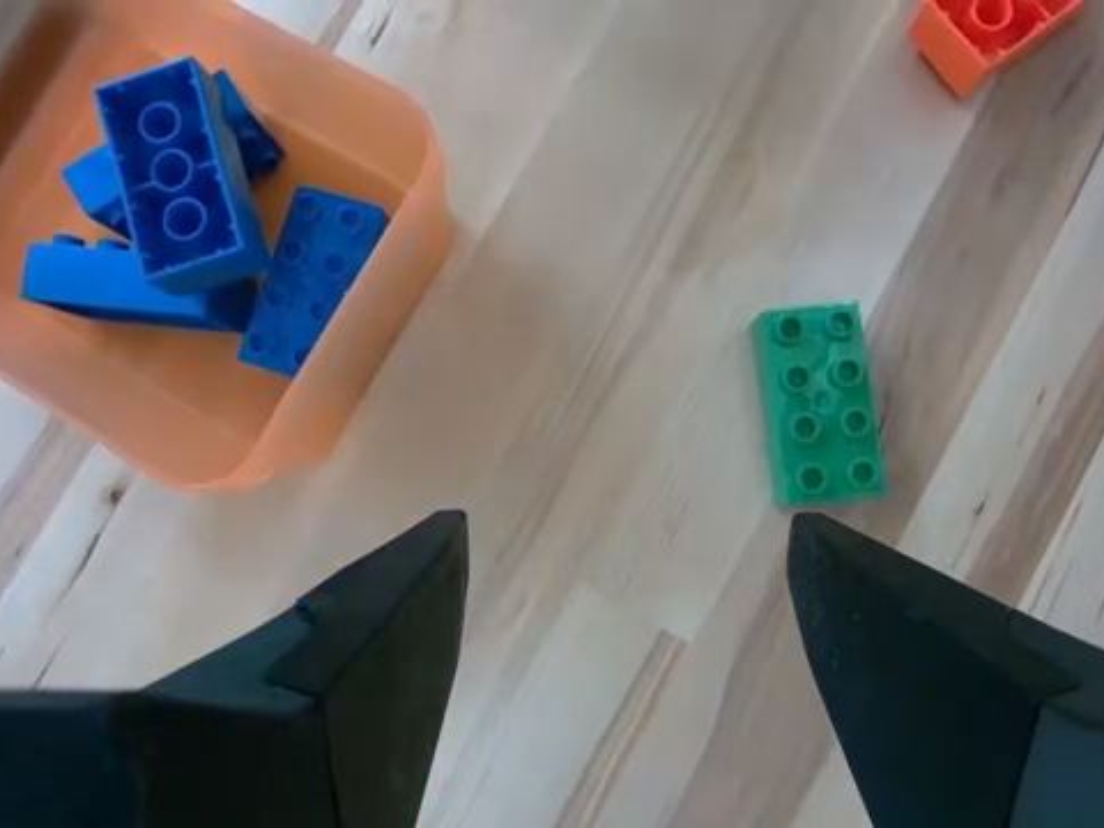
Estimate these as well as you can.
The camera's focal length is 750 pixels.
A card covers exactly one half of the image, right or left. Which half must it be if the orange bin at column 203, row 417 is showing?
right
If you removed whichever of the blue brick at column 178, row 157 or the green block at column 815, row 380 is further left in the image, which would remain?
the green block
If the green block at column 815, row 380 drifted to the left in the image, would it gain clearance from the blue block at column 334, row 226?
no
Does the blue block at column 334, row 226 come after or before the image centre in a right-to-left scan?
after
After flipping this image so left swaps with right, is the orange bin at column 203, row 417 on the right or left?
right
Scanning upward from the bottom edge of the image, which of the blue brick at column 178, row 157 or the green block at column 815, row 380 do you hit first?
the green block
